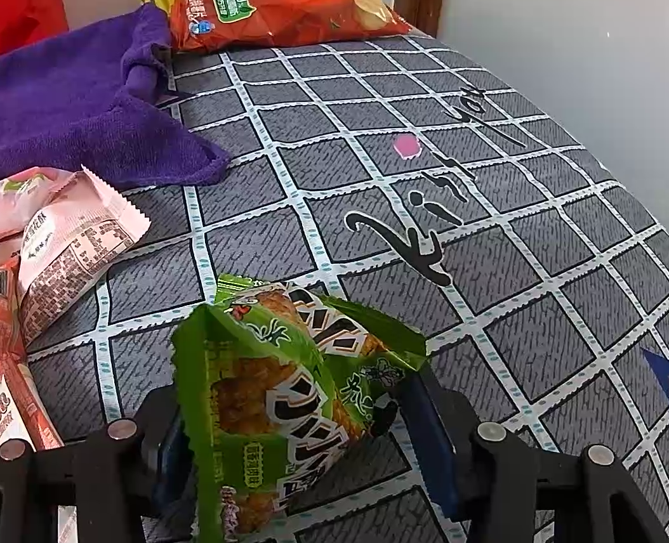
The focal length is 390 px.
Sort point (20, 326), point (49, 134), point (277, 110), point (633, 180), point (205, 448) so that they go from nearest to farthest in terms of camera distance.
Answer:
1. point (205, 448)
2. point (20, 326)
3. point (49, 134)
4. point (277, 110)
5. point (633, 180)

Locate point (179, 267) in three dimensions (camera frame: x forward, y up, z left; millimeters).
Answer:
(139, 1, 58)

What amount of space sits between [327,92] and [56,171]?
0.17 m

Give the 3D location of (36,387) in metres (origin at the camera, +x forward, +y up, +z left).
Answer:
(0.102, -0.042, 0.103)

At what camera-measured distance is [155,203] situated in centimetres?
15.9

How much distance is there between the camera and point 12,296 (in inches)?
4.37

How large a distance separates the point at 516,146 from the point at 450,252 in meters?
0.11

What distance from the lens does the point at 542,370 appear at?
0.12 m

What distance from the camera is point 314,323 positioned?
0.316ft

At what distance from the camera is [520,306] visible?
13.8 centimetres

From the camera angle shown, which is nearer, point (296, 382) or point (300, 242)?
point (296, 382)

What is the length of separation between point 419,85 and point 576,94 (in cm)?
21.5

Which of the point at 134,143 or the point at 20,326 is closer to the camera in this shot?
the point at 20,326

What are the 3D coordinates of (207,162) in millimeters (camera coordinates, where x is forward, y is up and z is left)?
(169, 51, 59)

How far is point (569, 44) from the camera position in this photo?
302mm

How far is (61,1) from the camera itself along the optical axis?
0.29m

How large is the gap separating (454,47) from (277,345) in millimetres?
544

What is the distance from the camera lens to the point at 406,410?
0.313 feet

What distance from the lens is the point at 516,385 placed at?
11.7cm

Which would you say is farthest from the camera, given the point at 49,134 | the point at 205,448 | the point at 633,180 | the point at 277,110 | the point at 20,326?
the point at 633,180

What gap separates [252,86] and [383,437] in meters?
0.21

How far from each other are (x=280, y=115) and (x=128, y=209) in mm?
110

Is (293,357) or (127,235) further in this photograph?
(127,235)
